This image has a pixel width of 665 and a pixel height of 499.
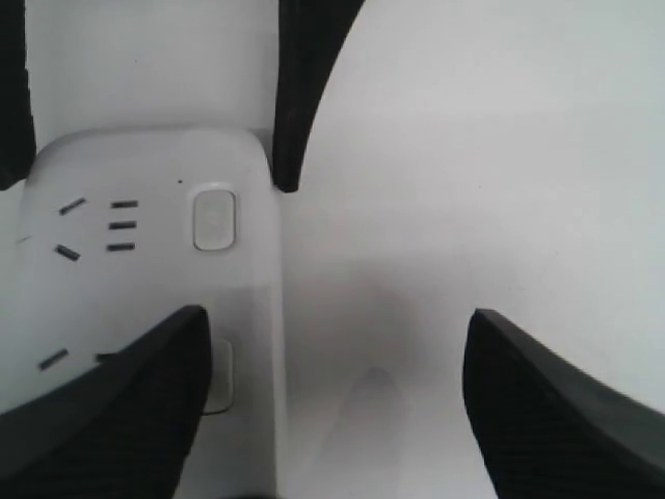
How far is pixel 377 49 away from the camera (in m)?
0.193

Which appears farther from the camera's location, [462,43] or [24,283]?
[462,43]

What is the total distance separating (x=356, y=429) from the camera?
14.9 centimetres

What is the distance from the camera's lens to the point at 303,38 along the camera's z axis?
0.421 feet

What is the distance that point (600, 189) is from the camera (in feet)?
0.571

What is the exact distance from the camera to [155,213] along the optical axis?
14.1 centimetres

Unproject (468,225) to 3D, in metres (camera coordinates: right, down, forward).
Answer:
(0.045, 0.000, 0.170)

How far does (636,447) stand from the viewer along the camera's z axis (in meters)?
0.062

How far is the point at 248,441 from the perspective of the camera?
0.123m

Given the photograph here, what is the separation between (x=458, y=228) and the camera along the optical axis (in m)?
0.169

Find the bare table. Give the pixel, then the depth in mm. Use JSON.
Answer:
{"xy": [561, 281], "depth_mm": 164}

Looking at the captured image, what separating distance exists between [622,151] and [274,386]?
5.57 inches

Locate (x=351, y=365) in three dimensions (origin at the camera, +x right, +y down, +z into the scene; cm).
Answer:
(0.6, 4.2, 15.5)

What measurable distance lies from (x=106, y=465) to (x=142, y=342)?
0.035m

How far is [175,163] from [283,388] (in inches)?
2.79

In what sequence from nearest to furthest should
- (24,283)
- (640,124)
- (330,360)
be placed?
(24,283) < (330,360) < (640,124)

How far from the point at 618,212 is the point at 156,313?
0.148 meters

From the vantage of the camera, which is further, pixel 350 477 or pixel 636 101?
pixel 636 101
